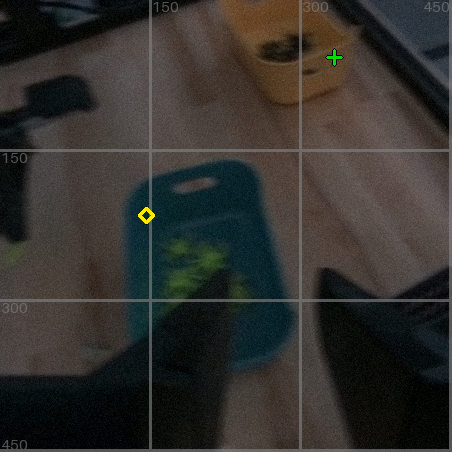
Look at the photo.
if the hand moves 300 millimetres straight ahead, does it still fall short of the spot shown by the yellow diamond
No

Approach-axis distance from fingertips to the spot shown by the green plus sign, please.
322 millimetres

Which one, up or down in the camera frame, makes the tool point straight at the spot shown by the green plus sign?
Up

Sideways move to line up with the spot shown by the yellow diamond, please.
89 millimetres to the left

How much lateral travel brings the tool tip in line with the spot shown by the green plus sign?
74 millimetres to the right

